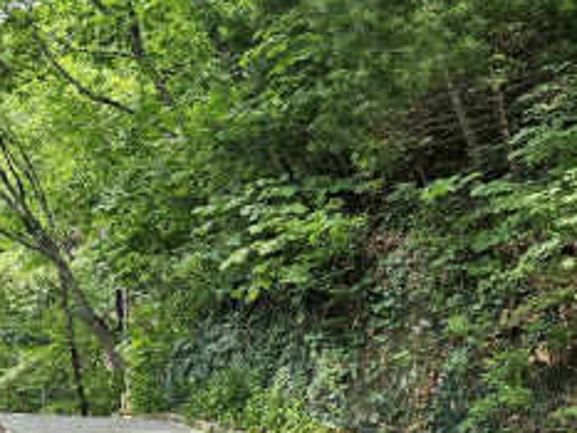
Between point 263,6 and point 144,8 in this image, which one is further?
point 144,8

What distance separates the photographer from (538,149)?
24.9 feet

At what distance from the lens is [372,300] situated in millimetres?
11018

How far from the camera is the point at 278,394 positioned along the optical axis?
12.2 m

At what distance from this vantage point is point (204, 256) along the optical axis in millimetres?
11853

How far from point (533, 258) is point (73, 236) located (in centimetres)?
1524

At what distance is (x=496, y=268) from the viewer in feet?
28.3

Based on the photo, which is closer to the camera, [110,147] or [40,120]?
[110,147]

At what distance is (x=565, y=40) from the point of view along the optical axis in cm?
899

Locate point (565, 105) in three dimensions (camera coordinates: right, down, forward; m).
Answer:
(2.29, -0.97, 8.15)

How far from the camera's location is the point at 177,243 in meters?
14.5

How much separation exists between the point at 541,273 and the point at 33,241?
14.0 m

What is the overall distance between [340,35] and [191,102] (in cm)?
455

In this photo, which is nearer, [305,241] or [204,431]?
[305,241]

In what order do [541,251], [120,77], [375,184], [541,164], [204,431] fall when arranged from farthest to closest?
[120,77], [204,431], [375,184], [541,164], [541,251]

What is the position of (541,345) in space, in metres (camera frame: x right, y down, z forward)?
(2.05, 1.08, 8.11)

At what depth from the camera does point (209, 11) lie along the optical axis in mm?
12917

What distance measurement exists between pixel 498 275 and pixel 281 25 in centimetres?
421

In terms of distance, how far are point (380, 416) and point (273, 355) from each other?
3110 mm

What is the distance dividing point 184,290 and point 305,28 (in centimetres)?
541

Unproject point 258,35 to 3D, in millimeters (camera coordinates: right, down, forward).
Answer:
(-425, -2374, 11452)

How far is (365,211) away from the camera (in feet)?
37.3

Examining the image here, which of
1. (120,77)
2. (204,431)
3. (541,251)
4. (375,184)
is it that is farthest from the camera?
(120,77)
